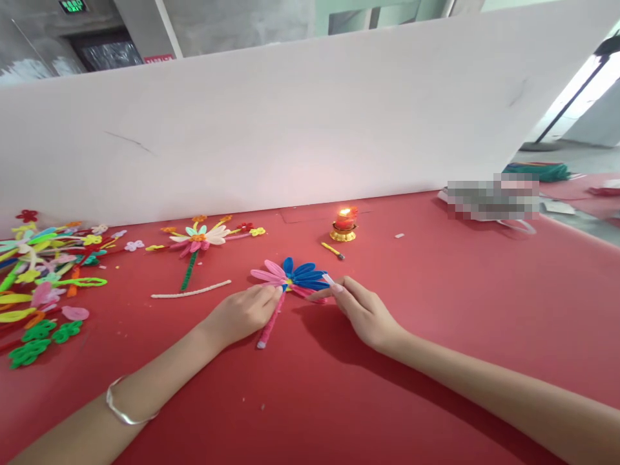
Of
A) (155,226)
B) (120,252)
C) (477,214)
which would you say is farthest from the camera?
(477,214)

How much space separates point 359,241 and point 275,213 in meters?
0.236

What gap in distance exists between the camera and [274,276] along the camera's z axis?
361mm

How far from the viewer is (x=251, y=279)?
369 millimetres

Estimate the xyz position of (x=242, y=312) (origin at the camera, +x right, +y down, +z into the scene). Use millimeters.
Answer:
(-84, 133, 248)

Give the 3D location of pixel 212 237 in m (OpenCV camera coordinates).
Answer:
(-0.224, 0.017, 0.450)

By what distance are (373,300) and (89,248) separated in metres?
0.604

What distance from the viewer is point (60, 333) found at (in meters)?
0.257

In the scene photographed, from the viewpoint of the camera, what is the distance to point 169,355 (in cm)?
21.5

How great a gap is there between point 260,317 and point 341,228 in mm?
278

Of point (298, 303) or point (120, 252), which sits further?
point (120, 252)

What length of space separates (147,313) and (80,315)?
122 mm

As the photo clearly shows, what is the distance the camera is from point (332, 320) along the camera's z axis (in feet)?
1.034

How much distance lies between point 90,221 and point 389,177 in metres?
0.866

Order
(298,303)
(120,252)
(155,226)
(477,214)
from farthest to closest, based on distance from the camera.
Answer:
1. (477,214)
2. (155,226)
3. (120,252)
4. (298,303)

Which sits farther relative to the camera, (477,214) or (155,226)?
(477,214)

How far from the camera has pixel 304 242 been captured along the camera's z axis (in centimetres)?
46.5

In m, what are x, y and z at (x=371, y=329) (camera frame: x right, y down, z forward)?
(0.066, 0.145, 0.251)

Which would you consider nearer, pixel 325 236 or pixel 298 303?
pixel 298 303

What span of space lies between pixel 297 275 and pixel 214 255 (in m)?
0.193

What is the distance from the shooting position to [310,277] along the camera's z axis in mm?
370

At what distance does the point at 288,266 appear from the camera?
0.395 meters

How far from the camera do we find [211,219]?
1.752 feet
